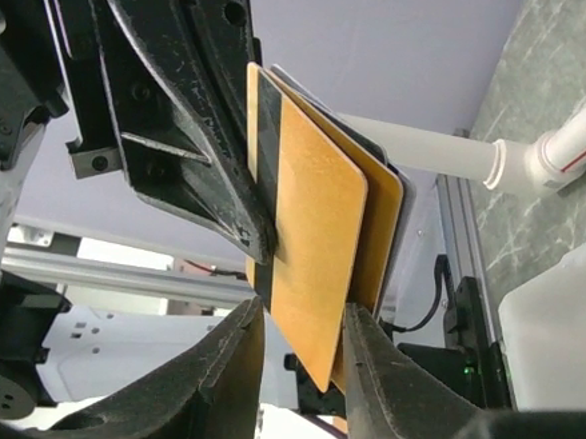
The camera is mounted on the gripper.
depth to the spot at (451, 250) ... 57.0 centimeters.
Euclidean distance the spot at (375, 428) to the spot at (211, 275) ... 83.1 centimeters.
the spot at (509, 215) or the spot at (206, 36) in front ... The spot at (206, 36).
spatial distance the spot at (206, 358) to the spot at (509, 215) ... 40.5 centimeters.
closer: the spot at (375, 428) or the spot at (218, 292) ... The spot at (375, 428).
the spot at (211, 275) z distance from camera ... 88.6 centimeters.
